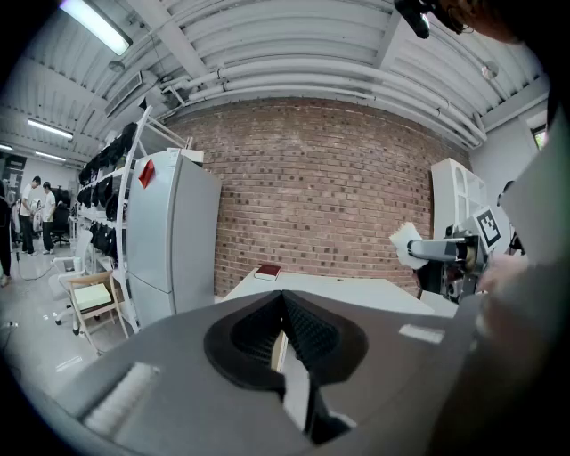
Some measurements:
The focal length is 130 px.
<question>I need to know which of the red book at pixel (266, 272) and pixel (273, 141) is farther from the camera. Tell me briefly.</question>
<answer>Pixel (273, 141) is farther.</answer>
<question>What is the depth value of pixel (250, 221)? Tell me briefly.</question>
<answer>That's 46.5 inches.</answer>
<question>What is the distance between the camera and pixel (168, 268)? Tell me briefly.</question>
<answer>The camera is 24.7 inches from pixel (168, 268).</answer>
